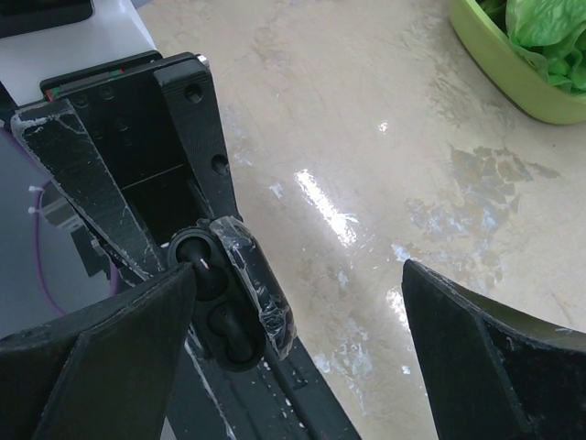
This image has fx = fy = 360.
The point at (15,260) sits forty-three centimetres from the camera.
Between the point at (210,249) and the point at (83,419), the distance is nine centimetres.
The extra depth of the point at (538,93) over the point at (83,419) is thirty centimetres.
From the point at (538,93) to the point at (15,260) it is sixty-three centimetres.
Straight-line distance, the point at (297,152) to the point at (78,252): twenty-nine centimetres.
The camera sees the point at (297,152) at a depth of forty-four centimetres.
The estimated depth of the point at (210,249) from the camera is sixteen centimetres.
